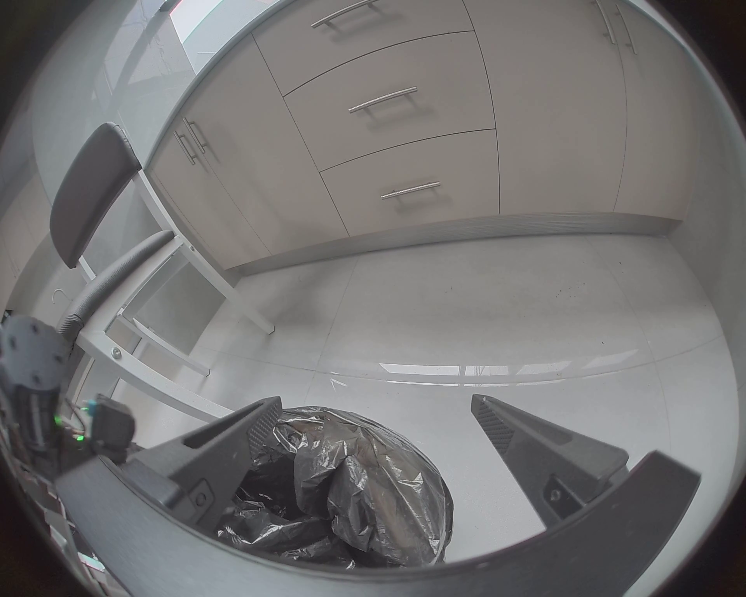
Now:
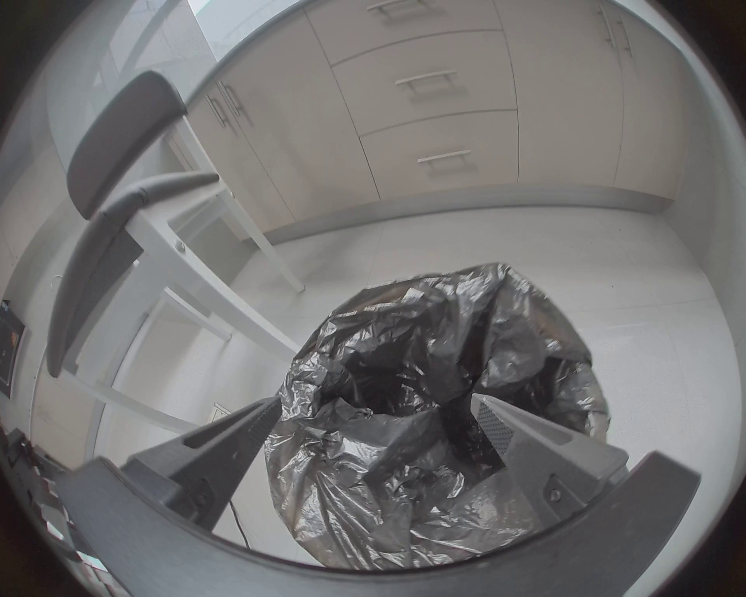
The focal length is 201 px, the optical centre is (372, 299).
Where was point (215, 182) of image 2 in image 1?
[172, 240]
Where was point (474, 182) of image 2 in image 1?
[449, 216]
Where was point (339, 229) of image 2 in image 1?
[316, 262]
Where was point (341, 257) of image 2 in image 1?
[312, 296]
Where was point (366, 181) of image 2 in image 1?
[332, 218]
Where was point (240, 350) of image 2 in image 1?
[215, 387]
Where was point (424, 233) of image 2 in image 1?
[395, 273]
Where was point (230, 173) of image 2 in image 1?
[204, 209]
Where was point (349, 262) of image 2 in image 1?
[318, 304]
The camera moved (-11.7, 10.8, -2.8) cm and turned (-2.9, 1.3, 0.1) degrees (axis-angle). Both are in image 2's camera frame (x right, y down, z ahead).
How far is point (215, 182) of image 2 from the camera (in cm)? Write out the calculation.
Same point in image 1: (172, 240)
Lens distortion: too large to triangulate
Depth ≈ 33.0 cm
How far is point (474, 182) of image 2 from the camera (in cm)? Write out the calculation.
Same point in image 1: (449, 216)
Lens distortion: too large to triangulate
Depth ≈ 53.2 cm
